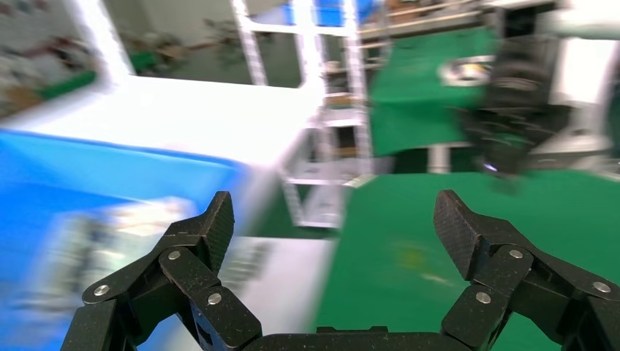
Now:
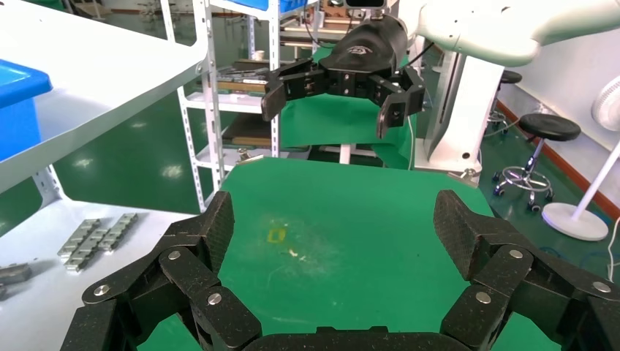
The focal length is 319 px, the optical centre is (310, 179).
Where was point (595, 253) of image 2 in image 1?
out of view
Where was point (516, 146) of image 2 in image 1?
out of view
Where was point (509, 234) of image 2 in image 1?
on the gripper
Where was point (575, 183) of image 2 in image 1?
out of view
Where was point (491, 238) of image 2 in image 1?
on the gripper
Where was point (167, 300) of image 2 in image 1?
on the gripper
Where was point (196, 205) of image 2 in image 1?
[292, 218]
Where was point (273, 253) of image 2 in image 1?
[416, 279]
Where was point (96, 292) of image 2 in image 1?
on the gripper
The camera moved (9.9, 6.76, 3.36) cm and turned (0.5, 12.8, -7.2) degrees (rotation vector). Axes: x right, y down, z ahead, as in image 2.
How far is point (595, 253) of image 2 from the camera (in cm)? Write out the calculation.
Same point in image 1: out of view, so can't triangulate
Estimated depth ≈ 180.5 cm
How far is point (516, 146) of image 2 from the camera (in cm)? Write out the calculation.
Same point in image 1: out of view, so can't triangulate
Estimated depth ≈ 281.7 cm
